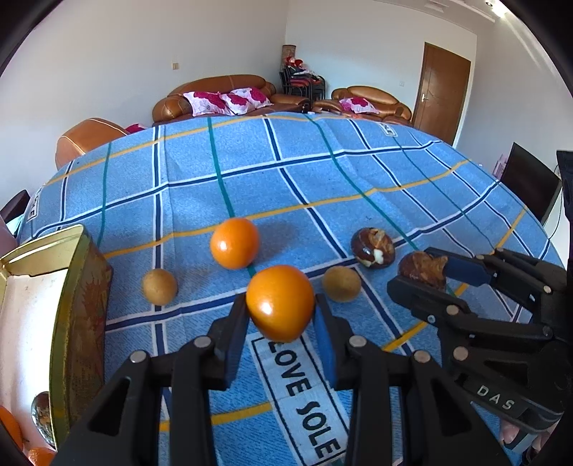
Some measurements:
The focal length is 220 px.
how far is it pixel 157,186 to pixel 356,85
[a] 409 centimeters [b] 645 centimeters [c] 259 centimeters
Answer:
a
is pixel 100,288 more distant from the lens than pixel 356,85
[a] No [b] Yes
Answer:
a
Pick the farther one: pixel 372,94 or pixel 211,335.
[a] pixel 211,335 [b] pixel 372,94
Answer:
b
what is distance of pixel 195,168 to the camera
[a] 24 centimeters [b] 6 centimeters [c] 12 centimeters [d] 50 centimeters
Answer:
a
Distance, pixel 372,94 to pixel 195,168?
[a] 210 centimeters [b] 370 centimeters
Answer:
b
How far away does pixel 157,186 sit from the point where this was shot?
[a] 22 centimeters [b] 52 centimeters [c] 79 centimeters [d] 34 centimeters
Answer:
a
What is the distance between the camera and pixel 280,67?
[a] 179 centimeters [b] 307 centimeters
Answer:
b
